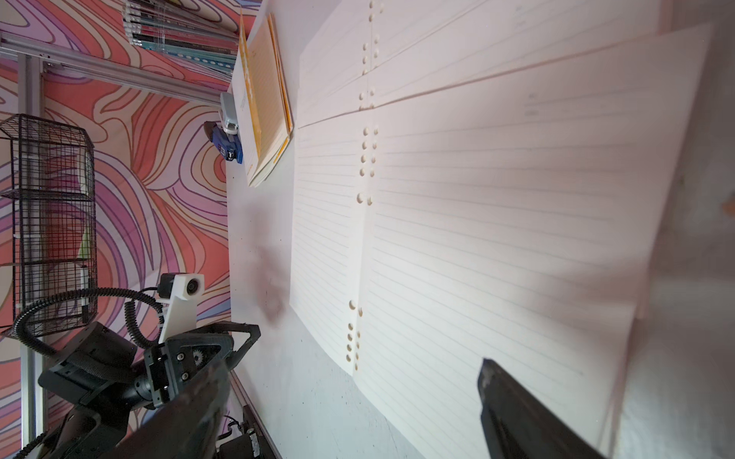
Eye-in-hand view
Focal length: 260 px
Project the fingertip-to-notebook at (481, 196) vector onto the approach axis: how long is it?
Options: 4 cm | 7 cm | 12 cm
7 cm
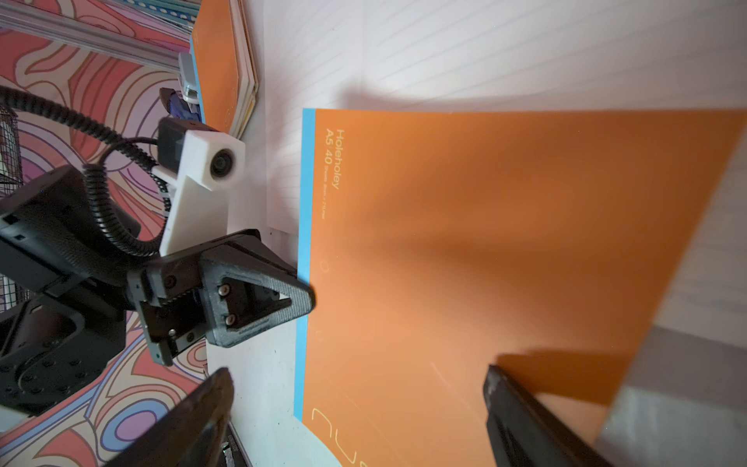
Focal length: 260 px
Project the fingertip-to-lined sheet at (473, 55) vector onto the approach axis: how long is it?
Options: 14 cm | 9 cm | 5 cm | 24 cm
5 cm
